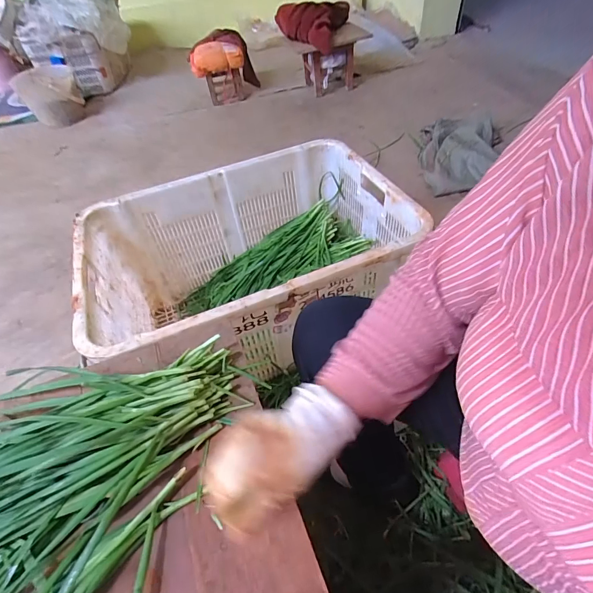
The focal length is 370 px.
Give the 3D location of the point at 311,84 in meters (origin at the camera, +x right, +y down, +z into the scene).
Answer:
(0.087, -1.204, 2.083)

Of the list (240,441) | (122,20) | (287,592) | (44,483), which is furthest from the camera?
(122,20)

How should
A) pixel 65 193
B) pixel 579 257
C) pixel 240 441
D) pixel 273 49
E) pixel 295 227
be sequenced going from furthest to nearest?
pixel 273 49 → pixel 65 193 → pixel 295 227 → pixel 240 441 → pixel 579 257

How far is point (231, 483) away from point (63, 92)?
7.564ft

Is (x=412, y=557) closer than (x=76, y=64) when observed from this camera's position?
Yes

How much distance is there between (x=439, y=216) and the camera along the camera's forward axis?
1332 mm

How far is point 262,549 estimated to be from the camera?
381mm

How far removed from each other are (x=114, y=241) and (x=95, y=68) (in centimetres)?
185.6

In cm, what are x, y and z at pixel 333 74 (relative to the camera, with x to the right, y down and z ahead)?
(19.6, -116.1, 192.7)

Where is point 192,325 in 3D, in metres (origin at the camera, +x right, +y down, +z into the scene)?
(-0.167, 0.046, 0.586)

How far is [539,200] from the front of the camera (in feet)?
0.690

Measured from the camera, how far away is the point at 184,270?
106.7 cm

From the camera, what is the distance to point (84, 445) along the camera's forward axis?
41.4 centimetres

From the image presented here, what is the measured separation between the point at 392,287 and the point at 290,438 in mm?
177

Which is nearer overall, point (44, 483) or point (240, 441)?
point (240, 441)

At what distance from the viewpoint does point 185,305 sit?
111.8 cm

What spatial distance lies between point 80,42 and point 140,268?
1817 mm

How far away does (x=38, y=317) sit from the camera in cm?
113.1

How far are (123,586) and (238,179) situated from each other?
818 millimetres

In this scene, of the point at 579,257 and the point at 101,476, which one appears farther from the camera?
the point at 101,476

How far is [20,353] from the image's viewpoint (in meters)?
1.042

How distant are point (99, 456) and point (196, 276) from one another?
0.733 meters

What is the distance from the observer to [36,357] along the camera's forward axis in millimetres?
1022
